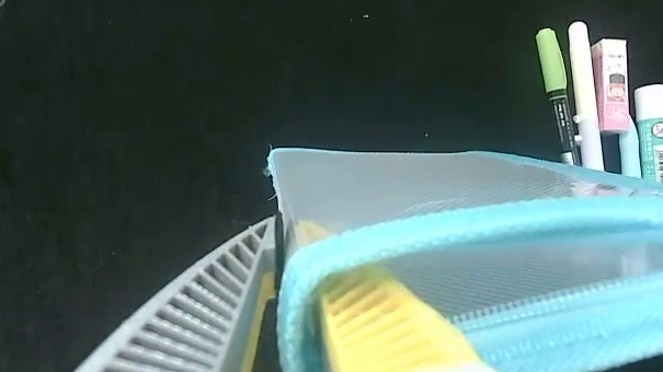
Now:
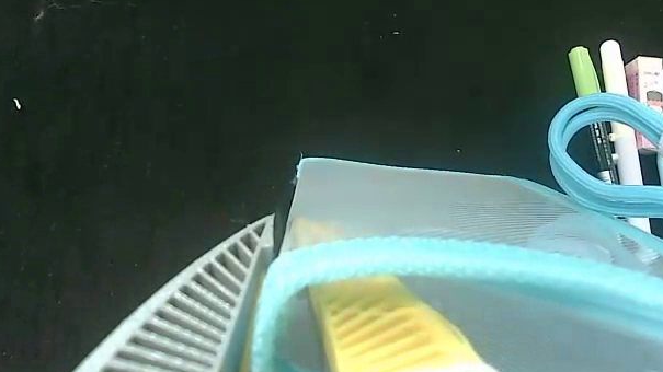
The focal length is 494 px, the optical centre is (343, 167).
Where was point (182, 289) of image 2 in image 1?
on the gripper
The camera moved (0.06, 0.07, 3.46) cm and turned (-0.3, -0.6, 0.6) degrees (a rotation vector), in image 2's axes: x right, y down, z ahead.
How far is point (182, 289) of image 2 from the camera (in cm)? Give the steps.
Same point in image 1: it moves with the camera, so can't triangulate
Depth by eye ≈ 9.5 cm
